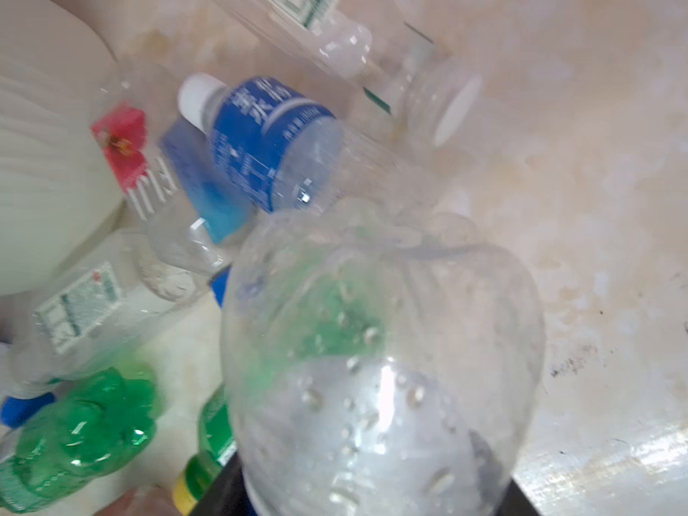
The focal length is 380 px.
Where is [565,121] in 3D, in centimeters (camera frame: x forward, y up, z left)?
(19.9, 7.0, -12.0)

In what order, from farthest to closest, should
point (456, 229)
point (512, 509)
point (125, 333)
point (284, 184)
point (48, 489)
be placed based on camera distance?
1. point (48, 489)
2. point (125, 333)
3. point (456, 229)
4. point (284, 184)
5. point (512, 509)

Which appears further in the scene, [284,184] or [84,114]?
[84,114]

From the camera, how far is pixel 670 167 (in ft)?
0.607

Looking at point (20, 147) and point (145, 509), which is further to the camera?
point (145, 509)

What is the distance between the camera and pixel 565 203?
0.201m

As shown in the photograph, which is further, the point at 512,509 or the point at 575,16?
the point at 575,16

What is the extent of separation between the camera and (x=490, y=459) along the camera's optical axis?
0.221ft

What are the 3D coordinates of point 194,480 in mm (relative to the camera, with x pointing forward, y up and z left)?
(236, -124, 88)

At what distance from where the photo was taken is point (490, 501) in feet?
0.232

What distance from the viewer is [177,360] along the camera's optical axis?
0.956 ft

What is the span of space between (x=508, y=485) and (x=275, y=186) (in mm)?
157

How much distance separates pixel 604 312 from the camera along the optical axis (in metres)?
0.198

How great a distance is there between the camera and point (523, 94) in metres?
0.205

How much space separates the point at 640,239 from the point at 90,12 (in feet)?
1.364

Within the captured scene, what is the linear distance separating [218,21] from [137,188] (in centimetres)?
12.9

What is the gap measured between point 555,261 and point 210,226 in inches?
7.66

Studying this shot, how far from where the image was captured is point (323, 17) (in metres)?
0.182

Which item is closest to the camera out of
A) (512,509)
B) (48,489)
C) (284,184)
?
(512,509)

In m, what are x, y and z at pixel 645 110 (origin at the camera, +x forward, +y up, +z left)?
(0.187, 0.071, -0.156)

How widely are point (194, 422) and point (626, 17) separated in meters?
0.359

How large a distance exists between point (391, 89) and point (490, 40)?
0.072m

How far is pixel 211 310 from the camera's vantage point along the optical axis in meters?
0.279
